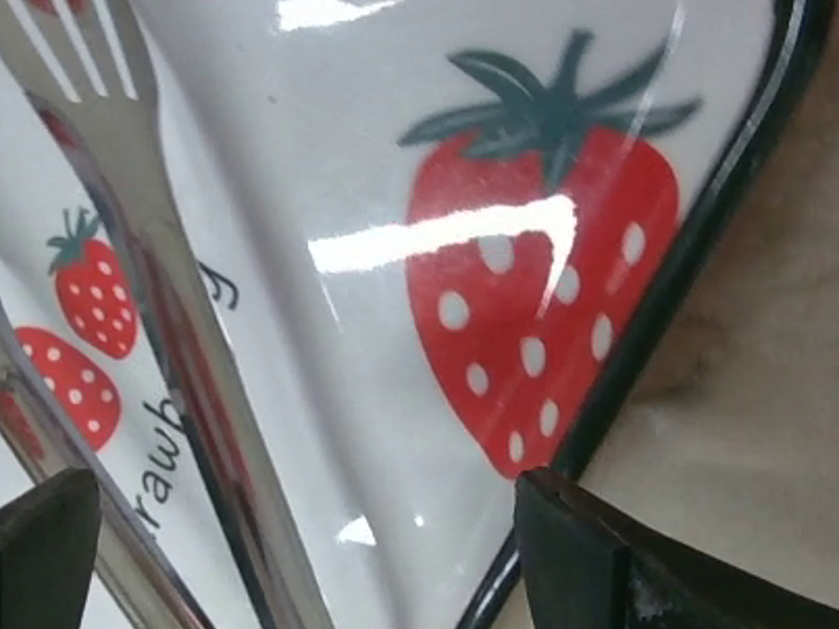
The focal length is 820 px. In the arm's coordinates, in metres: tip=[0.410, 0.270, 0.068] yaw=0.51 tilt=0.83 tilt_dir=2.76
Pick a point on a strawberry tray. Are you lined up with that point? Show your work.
Strawberry tray: at (456, 180)
Where the gripper would land if it went straight down: (425, 418)
Gap right in the image ≈ 0.007 m
Gap up in the image ≈ 0.053 m
Image right, in the arm's axes = (cos(yaw), sin(yaw)) = (cos(0.51), sin(0.51)) = (0.873, 0.488)
Image up, in the arm's axes = (-sin(yaw), cos(yaw)) = (-0.488, 0.873)
Move = gap right × image right + gap up × image up = 0.007 × (0.873, 0.488) + 0.053 × (-0.488, 0.873) = (-0.020, 0.050) m
New position = tip + move = (0.410, 0.270) + (-0.020, 0.050) = (0.390, 0.320) m
Length of the move = √((-0.020)² + 0.050²) = 0.054 m
Lined up (within 0.02 m)? 0.054 ≥ 0.02, so no
